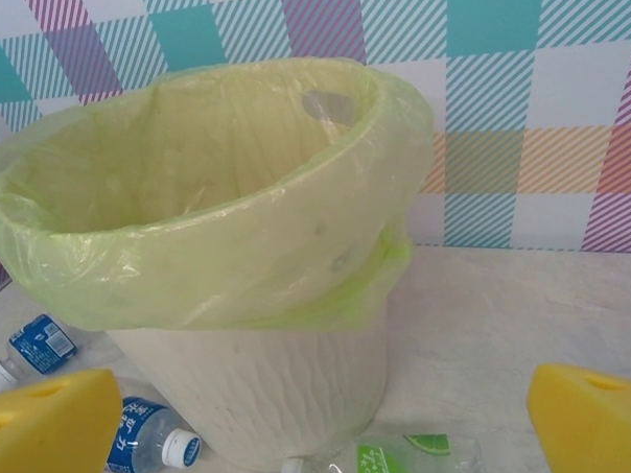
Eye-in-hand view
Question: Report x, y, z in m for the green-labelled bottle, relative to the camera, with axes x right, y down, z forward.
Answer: (0.068, 0.175, 0.312)

